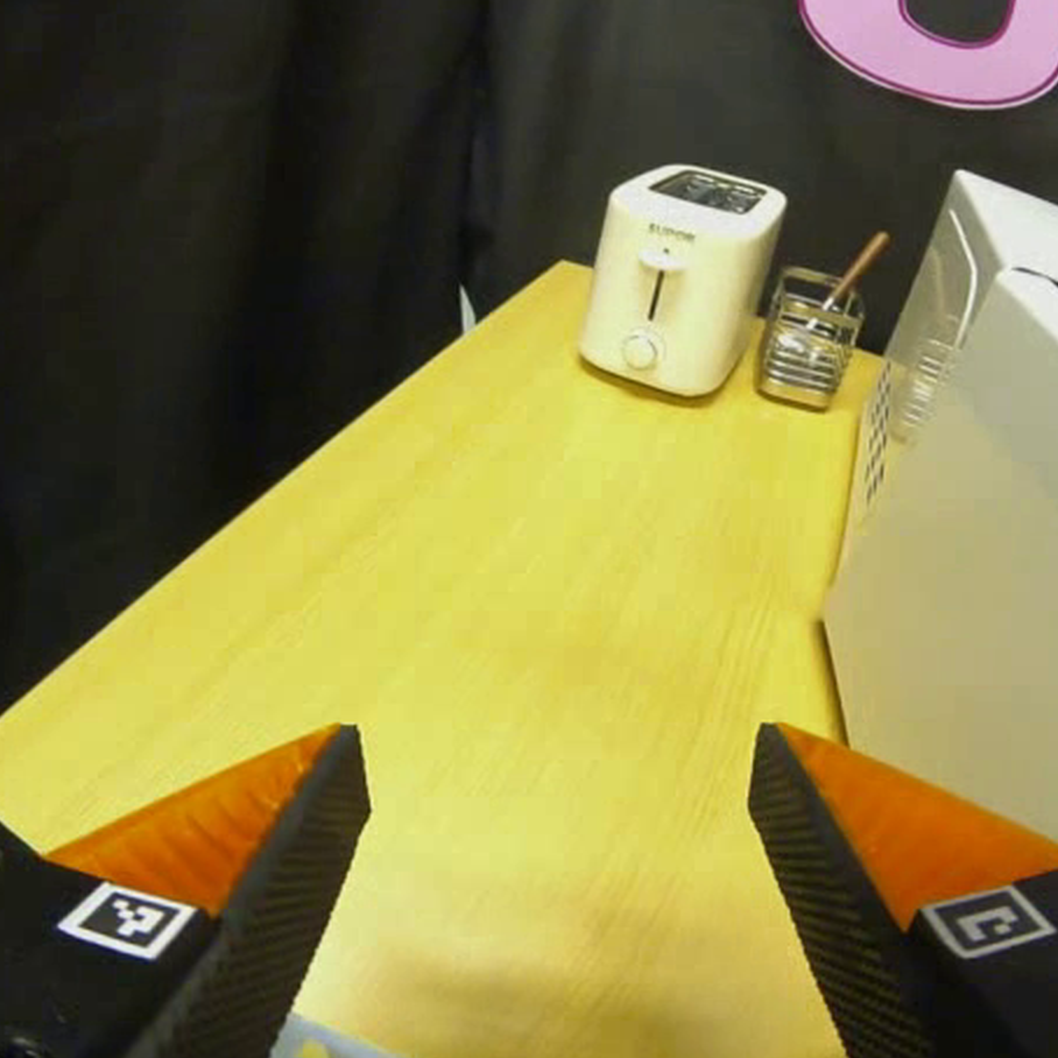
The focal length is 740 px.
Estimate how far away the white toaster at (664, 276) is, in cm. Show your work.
True size ≈ 12.8 cm
Edges: (594, 259), (757, 300)
Size in the image = √((757 - 594)² + (300 - 259)²) = 168 px
Depth = focal length · true size / size in the image = 740 · 12.8 / 168 = 56.4 cm
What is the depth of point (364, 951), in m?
0.206
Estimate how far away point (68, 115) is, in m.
0.347
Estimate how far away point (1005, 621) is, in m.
0.221
